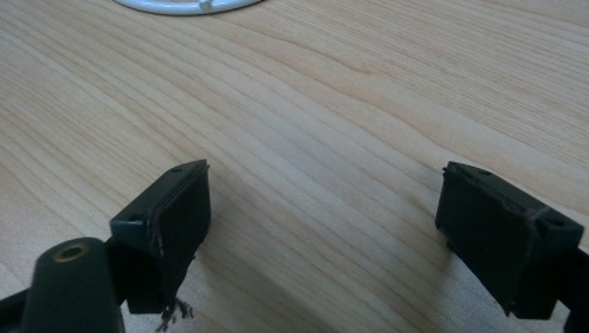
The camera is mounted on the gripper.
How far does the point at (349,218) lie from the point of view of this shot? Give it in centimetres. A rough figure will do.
around 13 centimetres
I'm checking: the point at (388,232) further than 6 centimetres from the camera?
yep
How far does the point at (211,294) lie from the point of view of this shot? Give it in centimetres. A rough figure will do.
around 12 centimetres
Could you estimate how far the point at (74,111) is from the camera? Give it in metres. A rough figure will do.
around 0.16 metres
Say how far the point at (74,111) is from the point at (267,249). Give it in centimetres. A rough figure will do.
around 13 centimetres
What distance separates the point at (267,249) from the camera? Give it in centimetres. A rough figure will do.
around 13 centimetres
